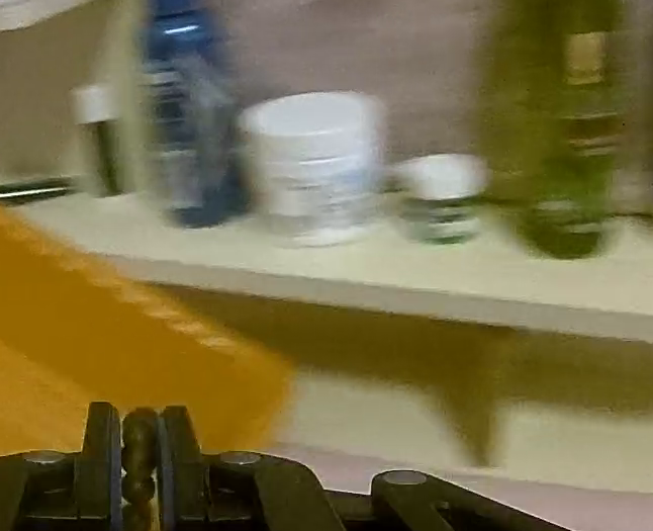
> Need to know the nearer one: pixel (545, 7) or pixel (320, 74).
Pixel (545, 7).
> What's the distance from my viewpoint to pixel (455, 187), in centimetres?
33.4 centimeters.
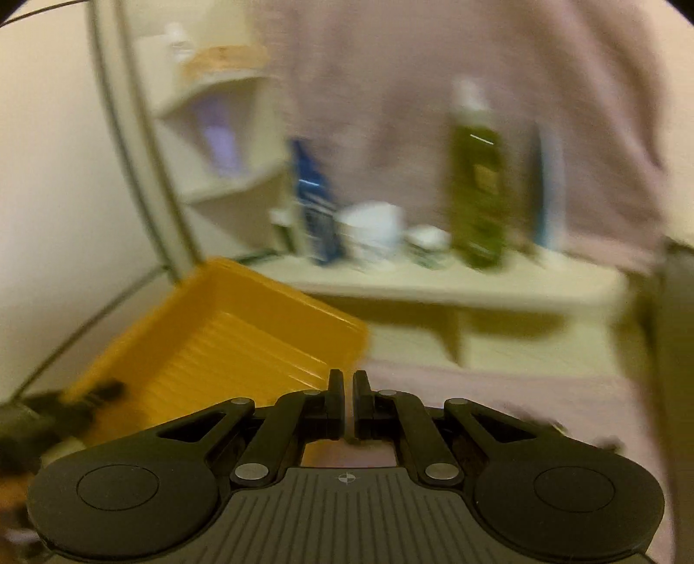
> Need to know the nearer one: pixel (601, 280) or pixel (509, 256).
Pixel (601, 280).
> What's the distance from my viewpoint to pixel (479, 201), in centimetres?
25.7 centimeters.
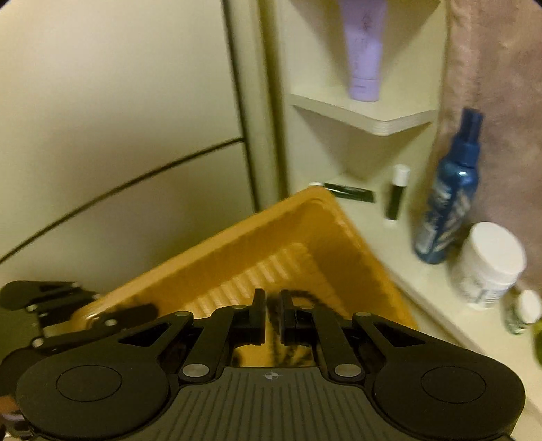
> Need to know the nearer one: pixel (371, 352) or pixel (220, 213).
Pixel (371, 352).
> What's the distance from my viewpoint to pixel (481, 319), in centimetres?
15.0 centimeters.
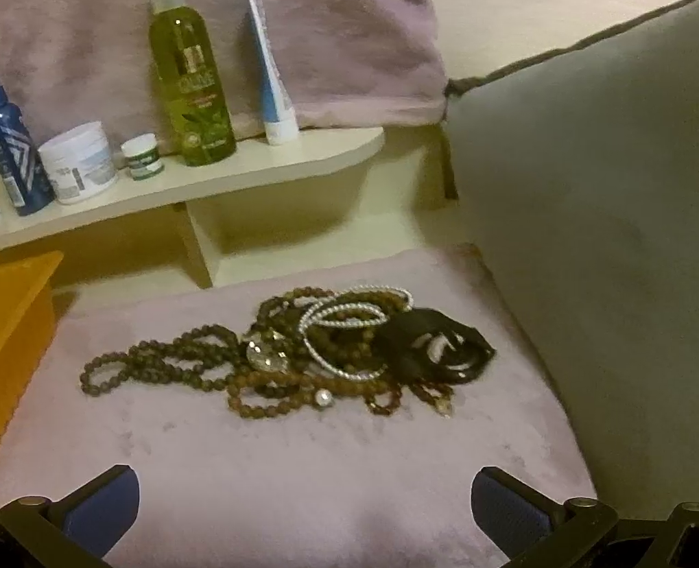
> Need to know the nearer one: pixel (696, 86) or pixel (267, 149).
Pixel (696, 86).
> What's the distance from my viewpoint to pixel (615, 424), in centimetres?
23.3 centimeters.
